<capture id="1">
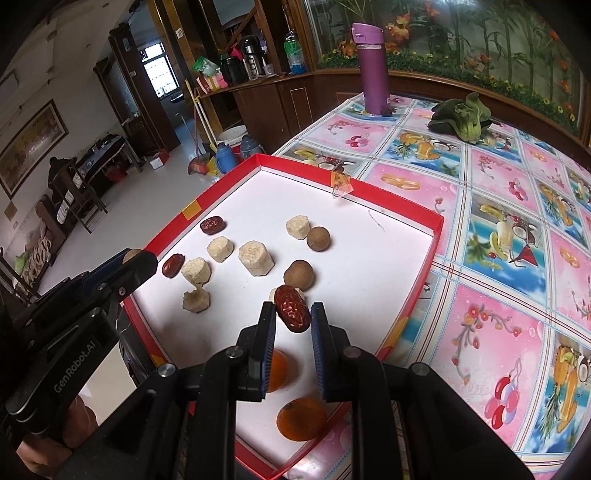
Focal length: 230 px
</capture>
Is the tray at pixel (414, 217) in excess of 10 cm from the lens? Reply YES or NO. YES
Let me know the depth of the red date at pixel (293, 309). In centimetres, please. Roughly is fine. ~11 cm
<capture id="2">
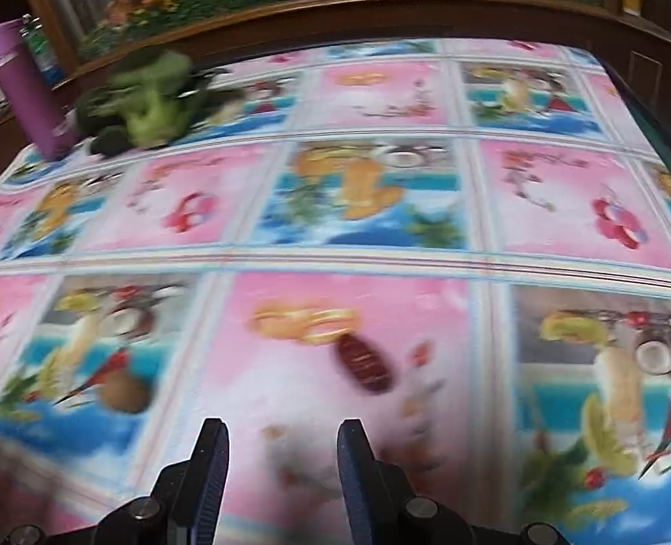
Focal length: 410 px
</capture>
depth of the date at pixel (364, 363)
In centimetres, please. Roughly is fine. ~17 cm
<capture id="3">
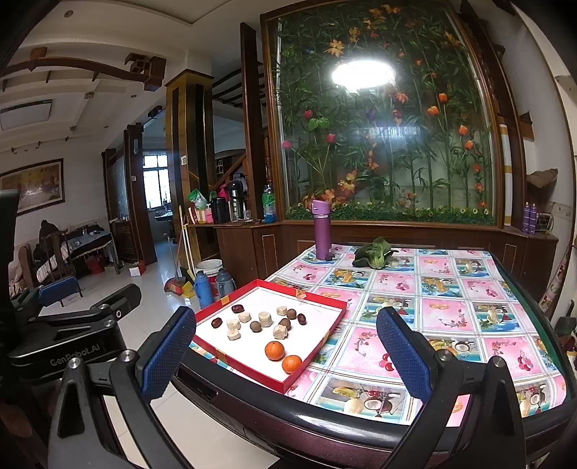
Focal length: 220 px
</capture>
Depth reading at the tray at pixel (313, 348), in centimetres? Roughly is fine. ~33 cm
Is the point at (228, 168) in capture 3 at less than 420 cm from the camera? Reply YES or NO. NO
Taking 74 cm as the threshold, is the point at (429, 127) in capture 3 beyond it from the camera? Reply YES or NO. YES
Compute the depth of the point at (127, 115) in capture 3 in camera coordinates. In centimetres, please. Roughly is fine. ~257 cm
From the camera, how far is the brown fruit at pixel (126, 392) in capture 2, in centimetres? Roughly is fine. ~18 cm
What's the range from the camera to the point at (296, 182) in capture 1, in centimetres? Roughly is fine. ~28 cm
